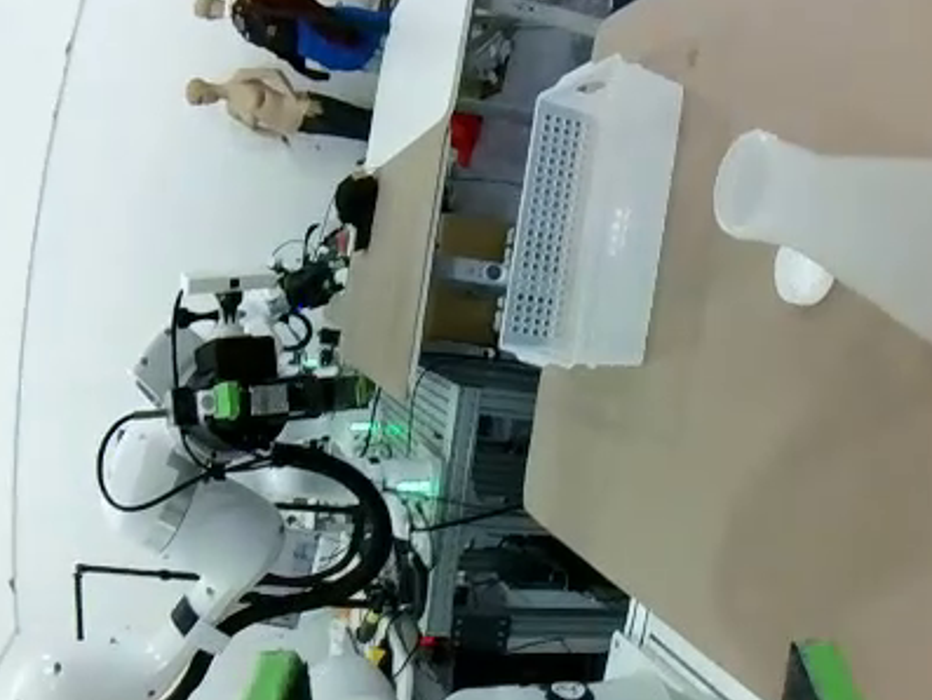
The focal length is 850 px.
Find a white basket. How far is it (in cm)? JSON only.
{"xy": [595, 325], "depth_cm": 74.8}
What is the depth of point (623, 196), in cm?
73.1
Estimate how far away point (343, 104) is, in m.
4.015
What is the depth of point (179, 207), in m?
3.792
